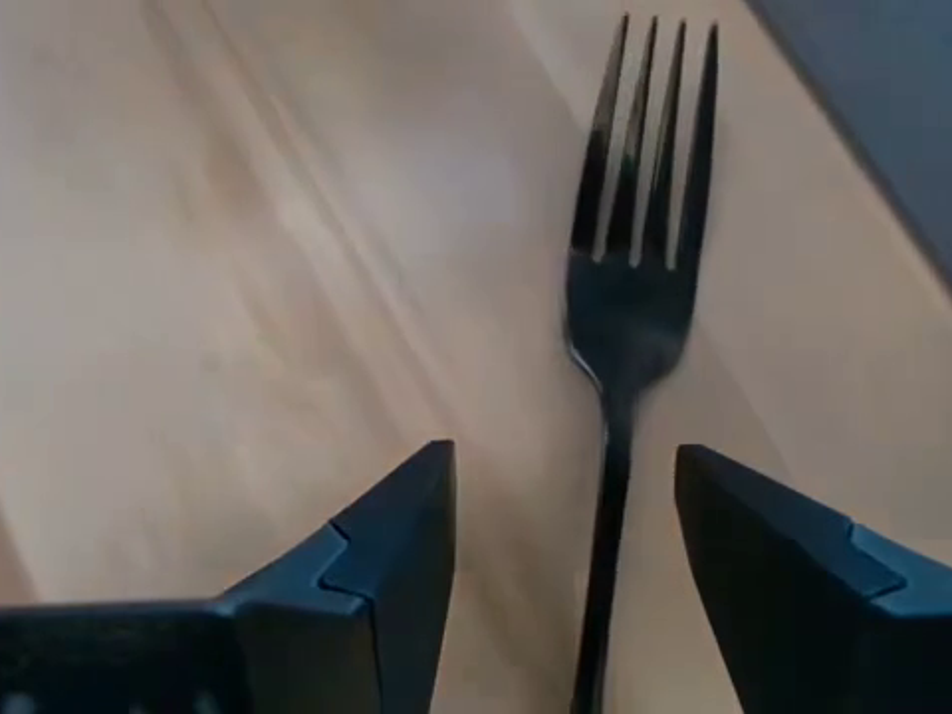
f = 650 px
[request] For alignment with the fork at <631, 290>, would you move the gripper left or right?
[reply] right
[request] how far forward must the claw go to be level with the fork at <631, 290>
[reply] 25 millimetres
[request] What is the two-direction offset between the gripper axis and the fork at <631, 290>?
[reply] right: 11 millimetres; up: 24 millimetres
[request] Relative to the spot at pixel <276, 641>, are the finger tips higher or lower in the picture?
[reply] higher
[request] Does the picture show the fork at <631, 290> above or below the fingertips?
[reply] above
